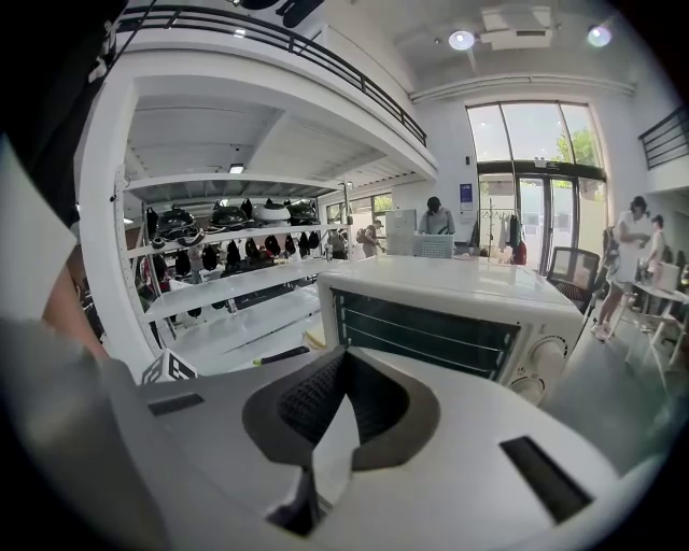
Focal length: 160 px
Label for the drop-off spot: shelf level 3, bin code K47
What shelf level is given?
The shelf level given is 3.

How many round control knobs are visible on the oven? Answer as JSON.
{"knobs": 2}

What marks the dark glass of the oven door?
Light horizontal lines run across the dark glass.

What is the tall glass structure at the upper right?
It is a tall window with glass doors in it.

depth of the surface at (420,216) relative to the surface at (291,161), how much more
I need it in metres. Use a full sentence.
Behind the surface at (291,161), at a greater camera distance, sits the surface at (420,216), by 1.32 metres.

